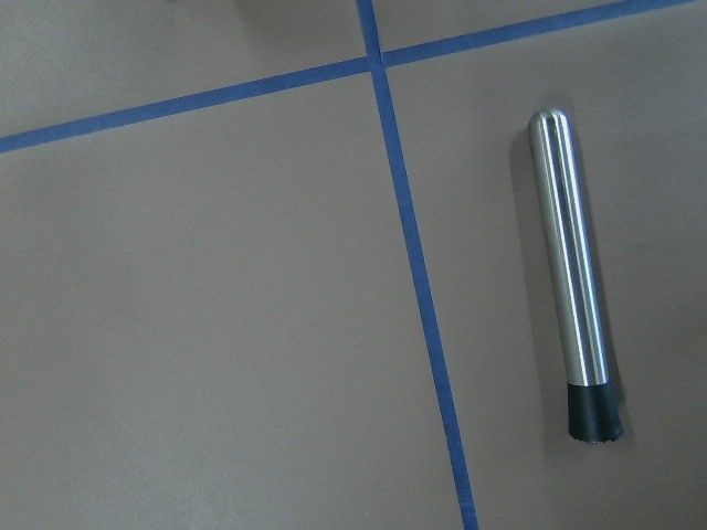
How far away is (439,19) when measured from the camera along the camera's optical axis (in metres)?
0.331

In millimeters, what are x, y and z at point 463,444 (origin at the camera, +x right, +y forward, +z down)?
(74, 347, 119)

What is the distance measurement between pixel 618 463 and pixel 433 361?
143 mm

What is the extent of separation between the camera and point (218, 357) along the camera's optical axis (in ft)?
1.136

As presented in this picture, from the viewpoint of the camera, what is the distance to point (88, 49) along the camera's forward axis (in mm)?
336

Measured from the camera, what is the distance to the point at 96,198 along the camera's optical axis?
34.1 centimetres

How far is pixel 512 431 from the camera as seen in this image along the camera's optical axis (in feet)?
1.134

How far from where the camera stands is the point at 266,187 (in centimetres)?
33.9

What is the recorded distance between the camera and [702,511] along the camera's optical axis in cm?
34.6

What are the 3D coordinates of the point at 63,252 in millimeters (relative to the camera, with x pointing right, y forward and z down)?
(-195, 344, -11)

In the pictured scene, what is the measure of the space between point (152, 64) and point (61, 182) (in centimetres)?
9.9

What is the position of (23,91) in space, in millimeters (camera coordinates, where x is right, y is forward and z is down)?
(-218, 338, -117)

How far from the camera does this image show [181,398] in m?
0.348

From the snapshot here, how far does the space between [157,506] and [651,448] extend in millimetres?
338

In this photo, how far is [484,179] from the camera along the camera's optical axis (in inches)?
13.24

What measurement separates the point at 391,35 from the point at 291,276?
0.170 m

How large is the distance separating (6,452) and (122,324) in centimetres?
12.3

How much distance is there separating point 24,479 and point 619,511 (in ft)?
1.341
